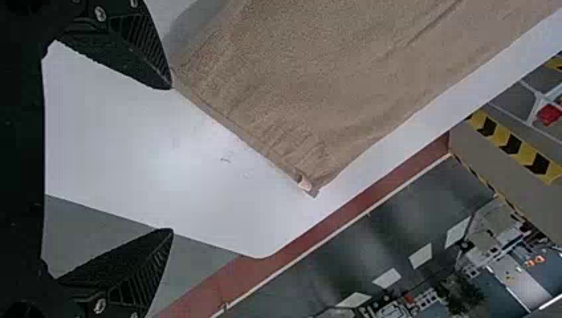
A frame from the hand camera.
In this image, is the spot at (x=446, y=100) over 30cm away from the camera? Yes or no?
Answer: Yes
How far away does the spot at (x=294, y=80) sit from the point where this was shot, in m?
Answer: I'd say 0.310m.
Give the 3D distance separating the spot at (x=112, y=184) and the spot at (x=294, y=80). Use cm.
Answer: Straight line: 22.6cm.
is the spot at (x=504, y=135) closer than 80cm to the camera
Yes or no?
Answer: No
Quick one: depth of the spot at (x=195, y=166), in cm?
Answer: It's 34.1cm away.
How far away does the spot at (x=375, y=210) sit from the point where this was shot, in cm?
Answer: Maybe 315.4cm.
